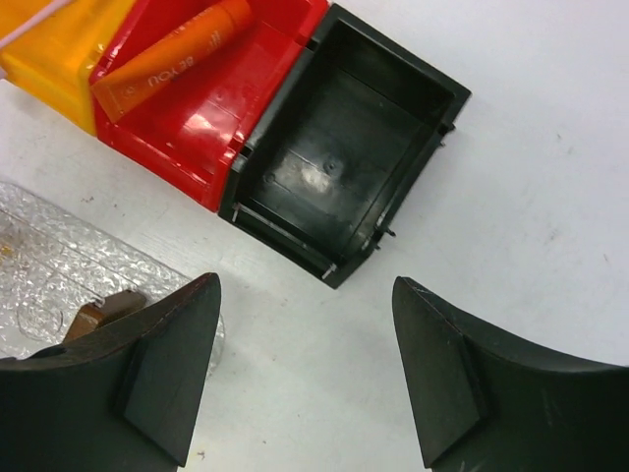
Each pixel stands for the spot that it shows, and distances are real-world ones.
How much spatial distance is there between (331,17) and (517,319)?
306 millimetres

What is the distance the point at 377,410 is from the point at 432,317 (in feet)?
0.987

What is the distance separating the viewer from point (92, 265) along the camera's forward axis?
35.8cm

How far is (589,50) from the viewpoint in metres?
0.349

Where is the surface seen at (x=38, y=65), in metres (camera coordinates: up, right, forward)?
(0.140, -0.227, 0.318)

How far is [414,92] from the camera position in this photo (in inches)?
12.07

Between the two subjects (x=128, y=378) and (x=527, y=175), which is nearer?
(x=128, y=378)

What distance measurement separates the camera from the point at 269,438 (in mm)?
365

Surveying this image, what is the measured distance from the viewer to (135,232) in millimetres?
359

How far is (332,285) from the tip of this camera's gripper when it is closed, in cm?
17.9

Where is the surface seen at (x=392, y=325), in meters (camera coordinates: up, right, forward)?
(-0.085, 0.075, 0.360)

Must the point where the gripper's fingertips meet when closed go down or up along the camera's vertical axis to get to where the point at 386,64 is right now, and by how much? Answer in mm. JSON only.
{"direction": "up", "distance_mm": 147}

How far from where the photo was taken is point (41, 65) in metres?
0.320

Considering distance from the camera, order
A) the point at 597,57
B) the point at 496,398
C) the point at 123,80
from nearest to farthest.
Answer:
the point at 496,398 → the point at 123,80 → the point at 597,57

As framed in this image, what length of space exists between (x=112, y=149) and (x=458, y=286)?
34.5cm

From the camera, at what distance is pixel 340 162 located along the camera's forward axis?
0.353m

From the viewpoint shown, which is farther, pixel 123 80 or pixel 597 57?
pixel 597 57

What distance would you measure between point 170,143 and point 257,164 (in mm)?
99

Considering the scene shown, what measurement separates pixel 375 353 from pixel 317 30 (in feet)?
0.905

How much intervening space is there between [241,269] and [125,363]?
0.288 metres

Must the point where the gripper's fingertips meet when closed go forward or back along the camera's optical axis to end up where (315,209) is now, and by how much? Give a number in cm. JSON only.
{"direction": "forward", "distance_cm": 20.5}

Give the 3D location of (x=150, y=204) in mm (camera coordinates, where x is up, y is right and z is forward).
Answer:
(28, -150, 358)

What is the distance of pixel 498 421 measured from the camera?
66mm

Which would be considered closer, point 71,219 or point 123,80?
point 123,80

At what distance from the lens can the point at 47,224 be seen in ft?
1.173

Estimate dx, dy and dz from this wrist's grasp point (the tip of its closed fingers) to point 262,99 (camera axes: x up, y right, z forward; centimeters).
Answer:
(11.6, -3.3, 12.9)

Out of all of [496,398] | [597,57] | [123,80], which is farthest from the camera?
[597,57]
